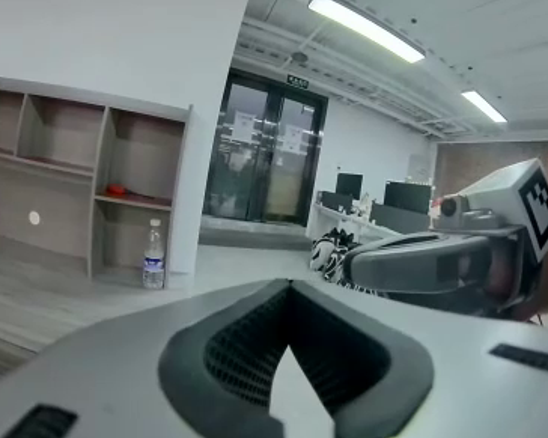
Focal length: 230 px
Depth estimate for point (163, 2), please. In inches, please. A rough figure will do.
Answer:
Around 22 in
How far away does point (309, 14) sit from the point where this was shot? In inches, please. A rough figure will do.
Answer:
Around 70 in
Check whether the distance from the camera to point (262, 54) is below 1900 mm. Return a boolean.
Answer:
False
